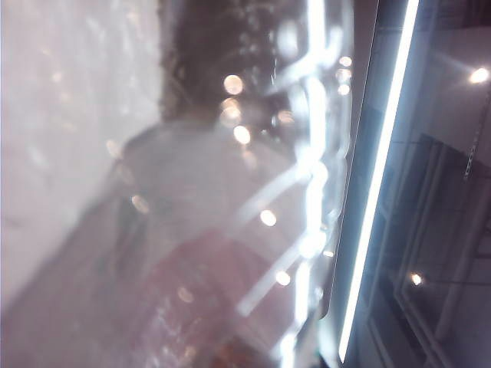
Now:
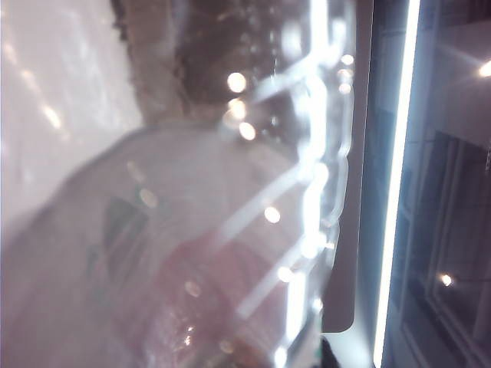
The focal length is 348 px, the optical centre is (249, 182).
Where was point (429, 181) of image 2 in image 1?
[409, 182]
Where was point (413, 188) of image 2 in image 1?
[393, 187]
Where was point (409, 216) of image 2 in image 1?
[386, 215]
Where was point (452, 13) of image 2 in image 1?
[449, 17]
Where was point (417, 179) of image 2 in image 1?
[398, 179]
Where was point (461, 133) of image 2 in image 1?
[445, 137]
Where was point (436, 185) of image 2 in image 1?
[415, 186]
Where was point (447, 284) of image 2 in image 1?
[417, 283]
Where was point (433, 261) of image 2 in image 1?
[405, 260]
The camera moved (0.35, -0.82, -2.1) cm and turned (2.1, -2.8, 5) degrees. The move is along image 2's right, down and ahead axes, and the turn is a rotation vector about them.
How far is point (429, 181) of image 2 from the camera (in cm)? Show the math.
In image 1: (409, 182)
Lens distortion: small
Without the rotation = (409, 182) rotated by (-2.1, 2.8, -5) degrees = (430, 180)
Shift in x = 430 − 429 = 1 px, too small to triangulate
Depth ≈ 332.1 cm
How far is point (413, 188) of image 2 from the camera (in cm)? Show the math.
In image 1: (393, 187)
Lens distortion: small
Without the rotation = (393, 187) rotated by (-2.1, 2.8, -5) degrees = (414, 186)
Shift in y = 186 − 188 = -2 px, too small to triangulate
Depth ≈ 339.5 cm
